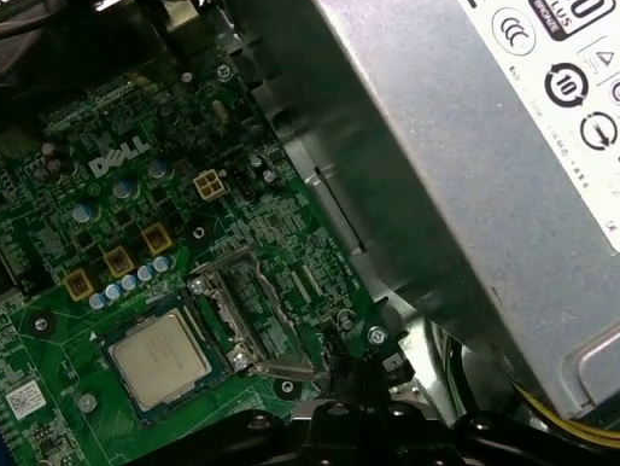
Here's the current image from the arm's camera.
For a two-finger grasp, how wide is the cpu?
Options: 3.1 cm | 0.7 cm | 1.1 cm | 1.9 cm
3.1 cm
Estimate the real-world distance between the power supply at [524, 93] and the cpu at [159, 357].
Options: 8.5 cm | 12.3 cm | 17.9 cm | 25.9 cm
17.9 cm
